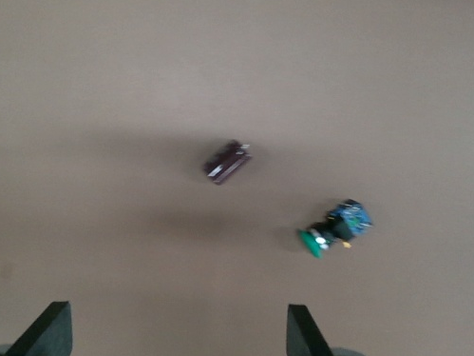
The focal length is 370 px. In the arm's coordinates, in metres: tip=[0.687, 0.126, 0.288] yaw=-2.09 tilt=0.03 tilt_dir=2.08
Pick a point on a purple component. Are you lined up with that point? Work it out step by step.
Purple component: pixel (226, 161)
Going straight down, the gripper lands at: (198, 194)
Error right in the picture ≈ 0.033 m
Error up in the picture ≈ 0.042 m
Picture right, in the arm's axes = (cos(yaw), sin(yaw)) = (cos(-2.09), sin(-2.09)) = (-0.496, -0.868)
Picture up, in the arm's axes = (-sin(yaw), cos(yaw)) = (0.868, -0.496)
Move = error right × picture right + error up × picture up = 0.033 × (-0.496, -0.868) + 0.042 × (0.868, -0.496) = (0.020, -0.049) m
Target = tip + move = (0.687, 0.126) + (0.020, -0.049) = (0.707, 0.077) m
Length of the move = √(0.020² + (-0.049)²) = 0.053 m
Lined up (within 0.02 m)? 0.053 ≥ 0.02, so no
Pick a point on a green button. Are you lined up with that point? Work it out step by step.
Green button: pixel (332, 228)
Going straight down, the gripper lands at: (198, 194)
Error right in the picture ≈ 0.159 m
Error up in the picture ≈ -0.040 m
Picture right, in the arm's axes = (cos(yaw), sin(yaw)) = (cos(-2.09), sin(-2.09)) = (-0.496, -0.868)
Picture up, in the arm's axes = (-sin(yaw), cos(yaw)) = (0.868, -0.496)
Move = error right × picture right + error up × picture up = 0.159 × (-0.496, -0.868) + (-0.040) × (0.868, -0.496) = (-0.114, -0.118) m
Target = tip + move = (0.687, 0.126) + (-0.114, -0.118) = (0.573, 0.008) m
Length of the move = √((-0.114)² + (-0.118)²) = 0.164 m
Lined up (within 0.02 m)? 0.164 ≥ 0.02, so no
